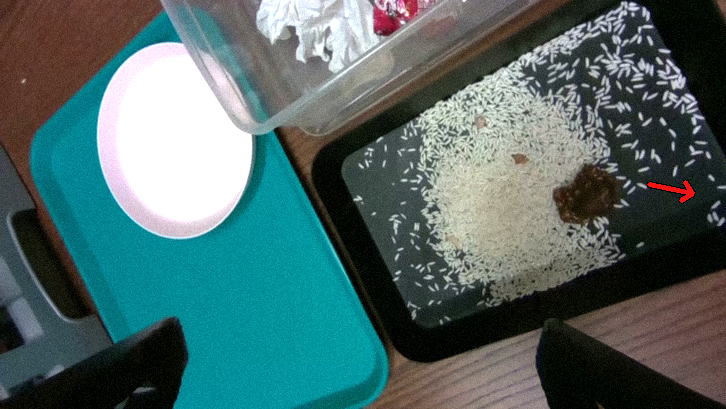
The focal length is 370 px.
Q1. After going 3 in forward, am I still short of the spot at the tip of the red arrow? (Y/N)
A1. Y

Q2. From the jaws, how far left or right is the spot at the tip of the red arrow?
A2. Right: 8.9 in

